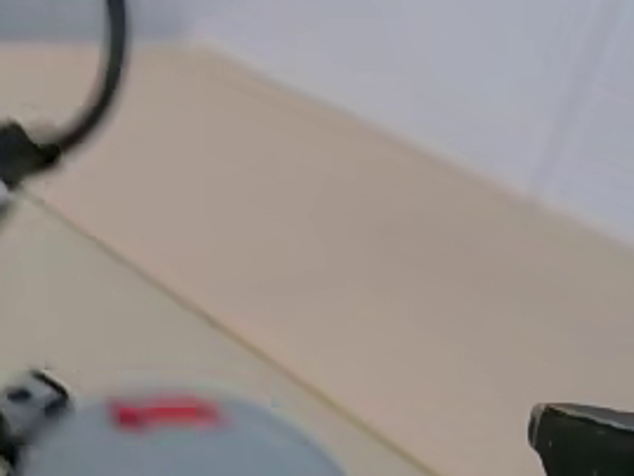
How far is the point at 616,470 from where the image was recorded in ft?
0.298

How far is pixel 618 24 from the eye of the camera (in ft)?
2.348

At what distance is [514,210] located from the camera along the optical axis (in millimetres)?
736

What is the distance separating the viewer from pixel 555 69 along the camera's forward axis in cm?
74.4

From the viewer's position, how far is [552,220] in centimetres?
74.1

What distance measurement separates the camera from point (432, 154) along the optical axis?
0.808m

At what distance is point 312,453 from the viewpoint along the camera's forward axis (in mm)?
159

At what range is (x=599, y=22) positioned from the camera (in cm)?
72.3
